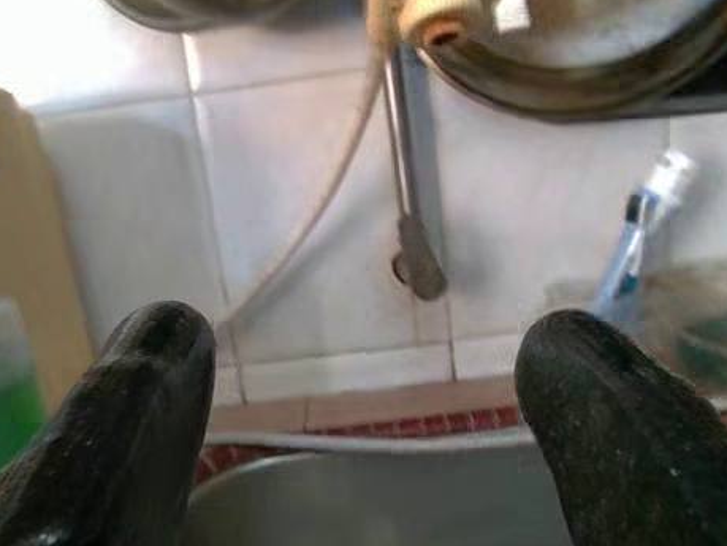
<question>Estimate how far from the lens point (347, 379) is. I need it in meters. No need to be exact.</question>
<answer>0.58</answer>
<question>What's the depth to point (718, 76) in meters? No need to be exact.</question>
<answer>0.50</answer>
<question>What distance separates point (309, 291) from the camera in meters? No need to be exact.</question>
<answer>0.56</answer>
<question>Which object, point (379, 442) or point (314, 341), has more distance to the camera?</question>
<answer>point (314, 341)</answer>
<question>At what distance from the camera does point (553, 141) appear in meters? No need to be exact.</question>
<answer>0.54</answer>
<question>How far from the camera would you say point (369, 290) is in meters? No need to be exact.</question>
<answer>0.56</answer>
